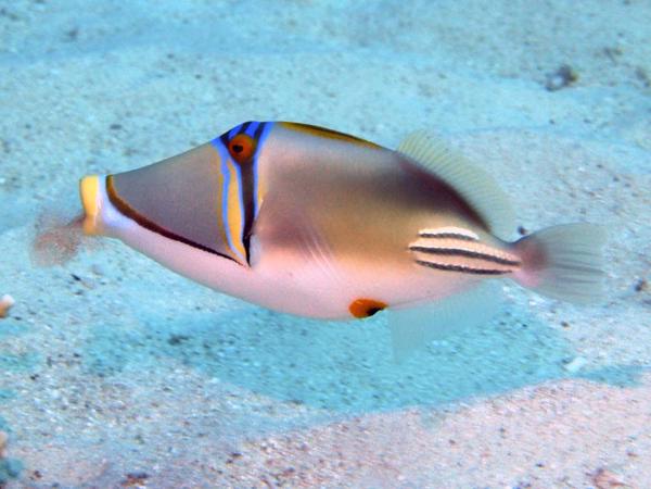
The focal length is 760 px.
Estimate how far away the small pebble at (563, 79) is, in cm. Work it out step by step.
Opposite edges: (547, 90), (573, 69)
Physical size ≈ 23.7 cm
Size in the image = √((573 − 547)² + (90 − 69)²) = 33 px
Depth = focal length × physical size ÷ size in the image = 760 × 23.7 ÷ 33 = 545.8 cm
